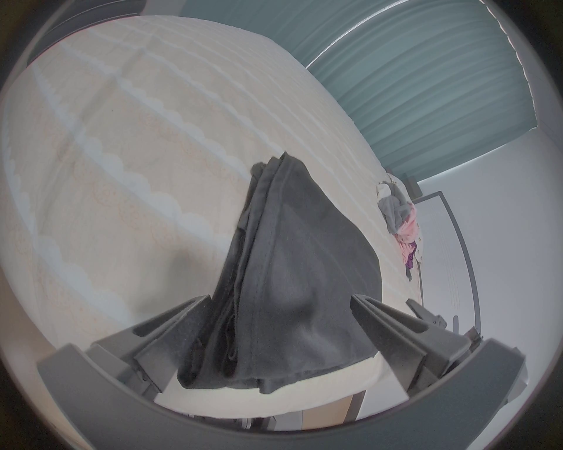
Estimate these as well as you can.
In terms of distance to the camera, between the surface at (221, 307) and the surface at (366, 161) the larger belongs to the surface at (366, 161).
The surface at (186, 181) lies at roughly 11.0 centimeters from the camera.
The distance between the lens and the surface at (346, 129) is 61.4 centimeters.
Comparing how far the surface at (407, 257) and the surface at (254, 114) are from the camera, the farther is the surface at (407, 257).
In the real scene, the surface at (346, 129) and the surface at (226, 113) are separated by 66.8 centimeters, point to point.
From the lens, the surface at (226, 113) is about 16.0 centimeters away.
